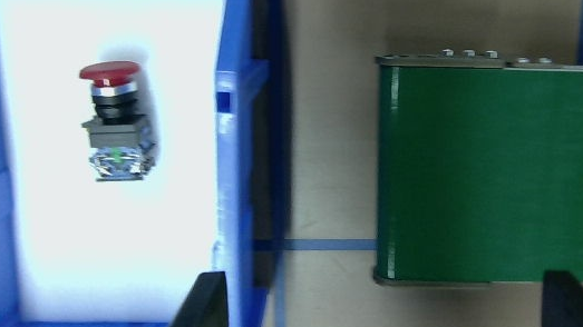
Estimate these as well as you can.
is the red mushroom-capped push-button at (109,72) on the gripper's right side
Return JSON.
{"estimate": false}
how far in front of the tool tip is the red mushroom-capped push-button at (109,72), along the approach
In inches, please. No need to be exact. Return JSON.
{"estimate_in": 8}
